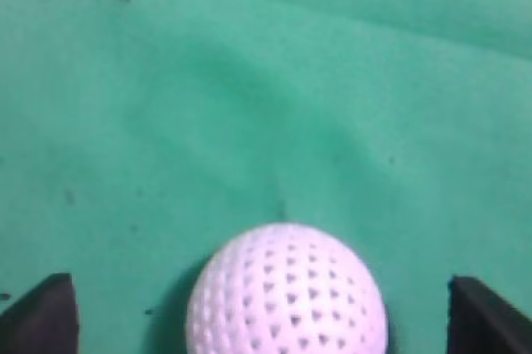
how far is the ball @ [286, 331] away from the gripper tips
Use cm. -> 1.3
